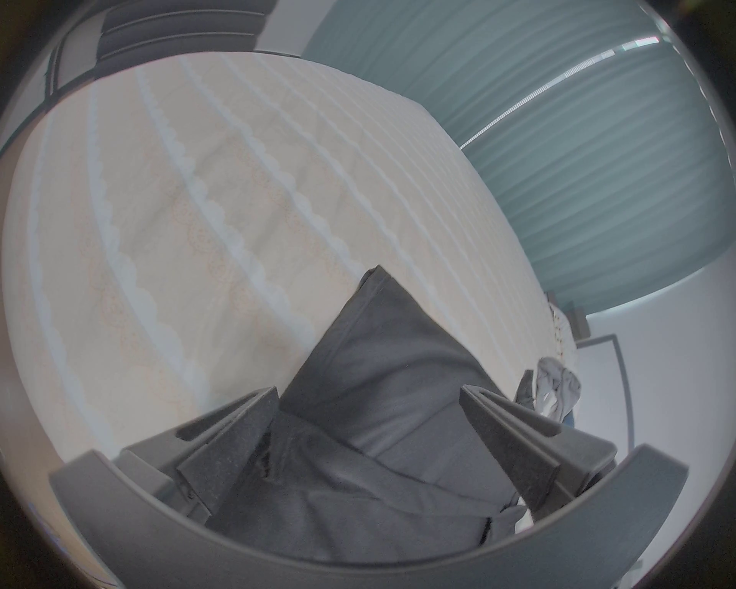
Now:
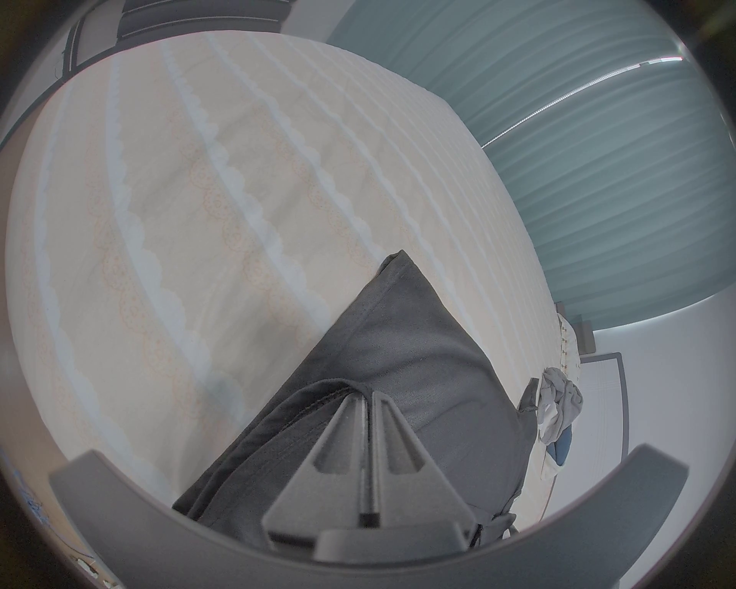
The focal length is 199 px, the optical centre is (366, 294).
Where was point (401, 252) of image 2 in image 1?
[378, 267]
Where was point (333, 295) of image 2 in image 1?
[316, 314]
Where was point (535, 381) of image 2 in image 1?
[529, 372]
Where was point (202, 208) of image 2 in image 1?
[187, 244]
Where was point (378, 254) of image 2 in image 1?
[357, 270]
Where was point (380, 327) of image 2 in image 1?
[363, 340]
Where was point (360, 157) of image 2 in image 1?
[335, 175]
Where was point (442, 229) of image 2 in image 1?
[421, 237]
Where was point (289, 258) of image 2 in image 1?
[272, 284]
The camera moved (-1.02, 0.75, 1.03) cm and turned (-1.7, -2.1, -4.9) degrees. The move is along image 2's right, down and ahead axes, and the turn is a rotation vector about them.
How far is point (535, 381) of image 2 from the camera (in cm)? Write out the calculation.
Same point in image 1: (529, 372)
Lens distortion: too large to triangulate
Depth by eye ≈ 38.1 cm
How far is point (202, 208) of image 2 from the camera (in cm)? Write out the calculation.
Same point in image 1: (187, 244)
Lens distortion: too large to triangulate
Depth by eye ≈ 10.1 cm
